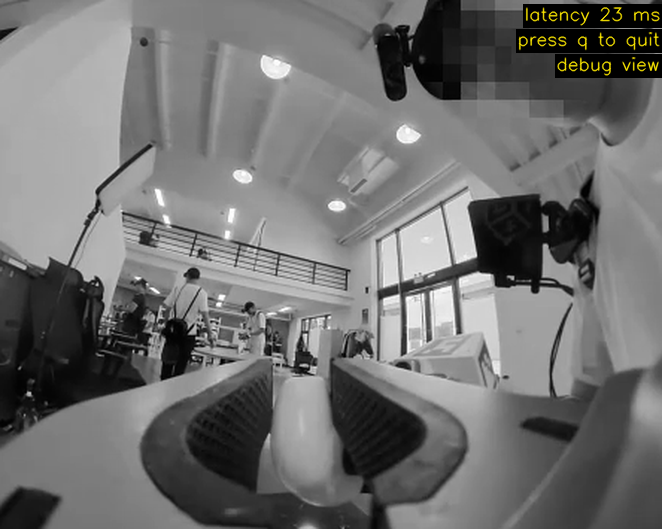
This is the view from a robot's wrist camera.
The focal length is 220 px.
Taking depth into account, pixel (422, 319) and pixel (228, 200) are 616 centimetres apart.
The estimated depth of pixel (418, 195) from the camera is 548 centimetres.
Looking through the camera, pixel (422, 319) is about 509 centimetres away.
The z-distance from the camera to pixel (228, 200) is 610 centimetres.
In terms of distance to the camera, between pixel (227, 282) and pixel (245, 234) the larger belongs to pixel (245, 234).
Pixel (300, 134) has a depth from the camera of 499 centimetres.
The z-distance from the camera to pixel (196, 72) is 337 centimetres.
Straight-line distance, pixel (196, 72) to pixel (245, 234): 479 centimetres.
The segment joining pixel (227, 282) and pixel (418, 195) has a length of 536 centimetres.
